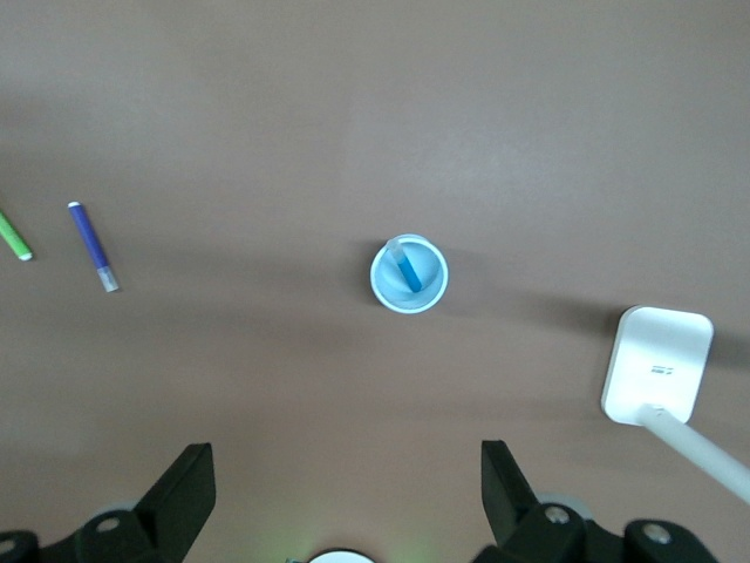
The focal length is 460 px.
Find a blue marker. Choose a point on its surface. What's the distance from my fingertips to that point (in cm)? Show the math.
Where the fingertips would meet: pixel (347, 448), depth ≈ 16.4 cm
Blue marker: pixel (76, 210), depth ≈ 62.0 cm
Ahead = object depth − fingertip depth = 62.0 − 16.4 = 45.6 cm
Right of the fingertips ≈ -40.4 cm
Down from the fingertips ≈ -16.0 cm
Total distance = √(ahead² + right² + down²) = √(45.6² + (-40.4)² + (-16.0)²) = 63.0 cm
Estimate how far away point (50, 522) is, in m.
0.724
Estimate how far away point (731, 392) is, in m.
0.625
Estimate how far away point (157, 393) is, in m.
0.674
